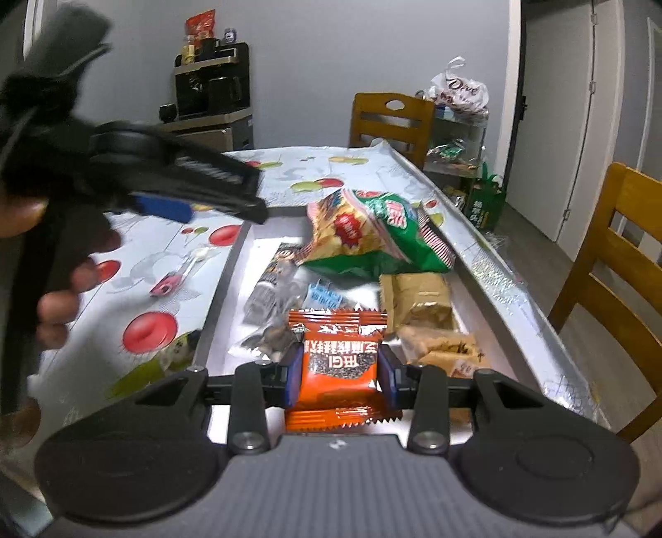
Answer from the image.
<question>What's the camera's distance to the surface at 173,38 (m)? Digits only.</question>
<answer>1.106</answer>
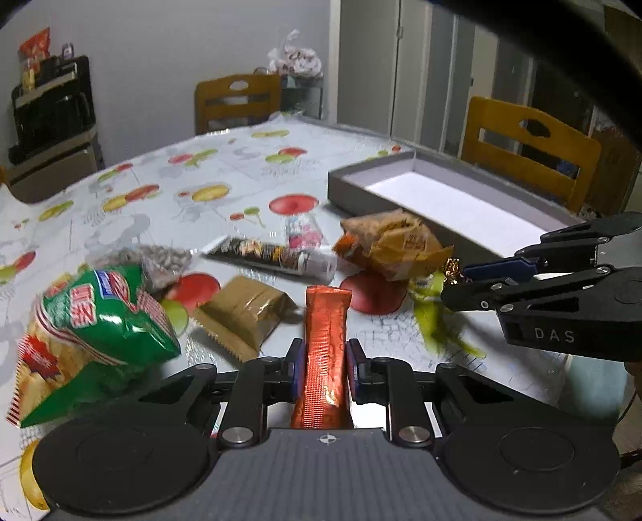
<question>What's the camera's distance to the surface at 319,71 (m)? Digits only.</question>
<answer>1.277</answer>
